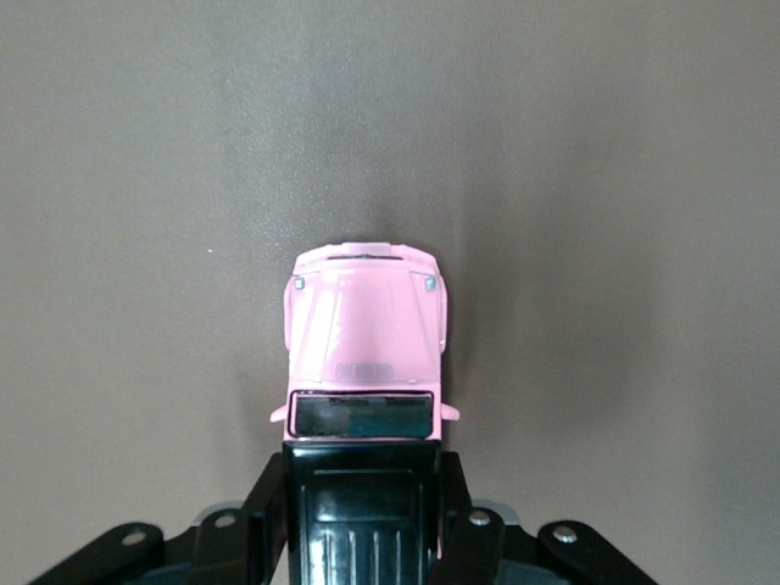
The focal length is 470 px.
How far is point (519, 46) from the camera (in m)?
0.15
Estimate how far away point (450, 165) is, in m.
0.16
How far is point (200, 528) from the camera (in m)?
0.11
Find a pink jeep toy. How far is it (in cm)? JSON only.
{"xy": [363, 304], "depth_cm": 14.0}
